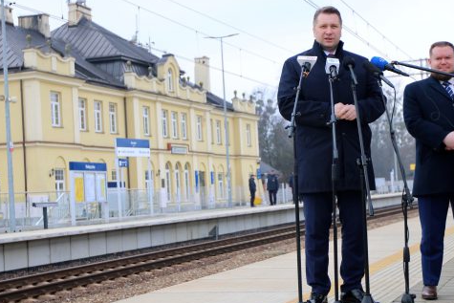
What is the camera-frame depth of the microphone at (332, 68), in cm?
581.6
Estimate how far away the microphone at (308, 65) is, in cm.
596.9
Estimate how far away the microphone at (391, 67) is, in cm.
587.5
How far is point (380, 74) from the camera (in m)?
6.016
